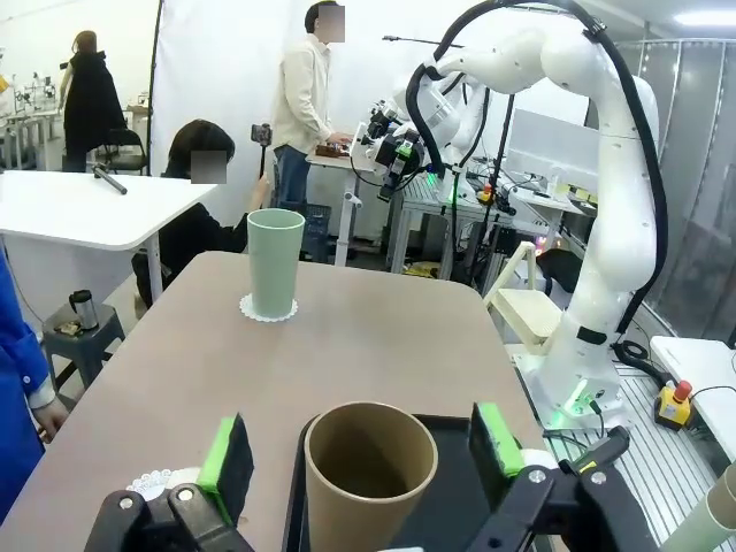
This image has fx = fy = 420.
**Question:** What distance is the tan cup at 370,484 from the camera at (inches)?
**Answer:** Roughly 12.7 in.

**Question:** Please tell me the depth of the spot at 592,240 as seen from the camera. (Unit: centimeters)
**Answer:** About 66.3 cm from the camera.

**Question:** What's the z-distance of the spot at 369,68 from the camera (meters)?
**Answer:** It's about 2.546 m away.

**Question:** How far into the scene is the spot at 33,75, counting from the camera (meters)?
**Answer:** I'd estimate 3.335 m.

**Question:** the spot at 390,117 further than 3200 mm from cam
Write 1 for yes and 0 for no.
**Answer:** 0

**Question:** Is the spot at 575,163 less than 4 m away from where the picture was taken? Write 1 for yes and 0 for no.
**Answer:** 1

